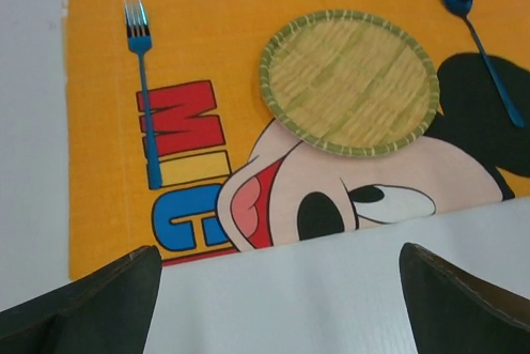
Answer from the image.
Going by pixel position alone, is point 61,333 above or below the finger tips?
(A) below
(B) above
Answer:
A
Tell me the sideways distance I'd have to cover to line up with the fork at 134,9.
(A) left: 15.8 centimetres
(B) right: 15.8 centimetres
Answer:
A
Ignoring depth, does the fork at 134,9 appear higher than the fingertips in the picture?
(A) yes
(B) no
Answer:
A
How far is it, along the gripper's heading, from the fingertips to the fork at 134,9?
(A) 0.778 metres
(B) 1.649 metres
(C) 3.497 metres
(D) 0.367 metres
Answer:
D
